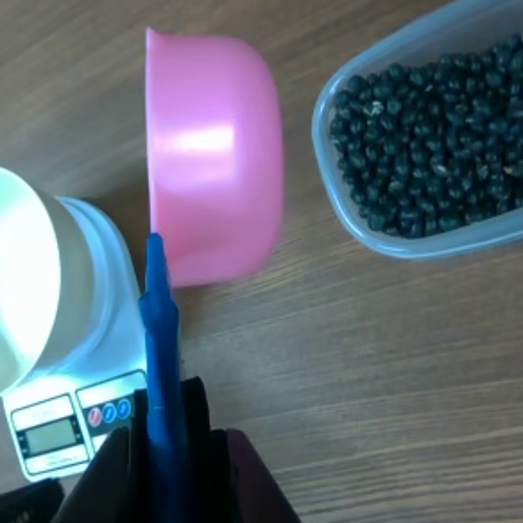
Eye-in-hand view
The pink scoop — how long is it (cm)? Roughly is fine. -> 6 centimetres
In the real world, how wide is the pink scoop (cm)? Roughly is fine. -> 3 centimetres
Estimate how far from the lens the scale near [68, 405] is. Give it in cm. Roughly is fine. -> 45 centimetres
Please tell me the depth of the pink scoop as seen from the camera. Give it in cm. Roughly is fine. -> 14 centimetres
